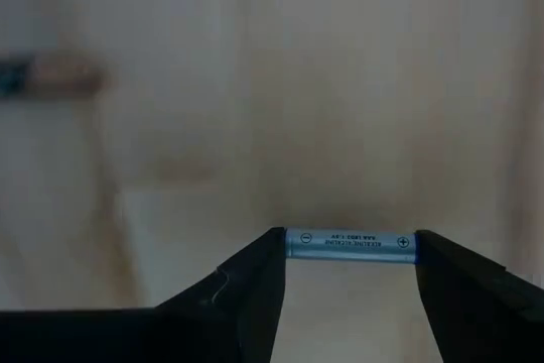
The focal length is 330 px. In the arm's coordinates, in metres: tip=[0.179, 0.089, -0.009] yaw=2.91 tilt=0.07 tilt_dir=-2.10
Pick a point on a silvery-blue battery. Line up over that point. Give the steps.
Silvery-blue battery: pixel (311, 243)
Going straight down, the gripper lands at: (349, 239)
Offset right in the picture ≈ -0.013 m
Offset up in the picture ≈ 0.002 m
Picture right, in the arm's axes = (cos(yaw), sin(yaw)) = (cos(2.91), sin(2.91)) = (-0.973, 0.230)
Picture up, in the arm's axes = (-sin(yaw), cos(yaw)) = (-0.230, -0.973)
Move = offset right * picture right + offset up * picture up = -0.013 * (-0.973, 0.230) + 0.002 * (-0.230, -0.973) = (0.012, -0.005) m
Goal = tip + move = (0.179, 0.089) + (0.012, -0.005) = (0.191, 0.084) m
Length of the move = sqrt(0.012^2 + (-0.005)^2) = 0.013 m
Lined up to begin with (within 0.02 m)? 0.013 < 0.02, so yes
